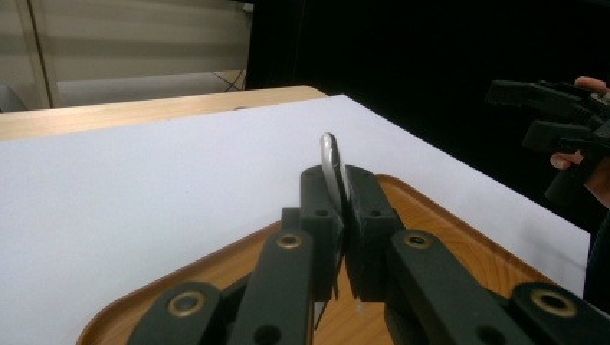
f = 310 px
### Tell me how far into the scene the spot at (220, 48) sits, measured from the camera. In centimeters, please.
168.2 cm

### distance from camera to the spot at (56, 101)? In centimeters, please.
125.5 cm

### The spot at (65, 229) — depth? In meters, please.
0.250 m

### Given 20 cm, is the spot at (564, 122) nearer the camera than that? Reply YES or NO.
NO

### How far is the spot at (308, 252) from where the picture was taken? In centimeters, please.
6.7 cm

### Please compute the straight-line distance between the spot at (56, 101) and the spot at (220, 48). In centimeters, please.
79.6 cm

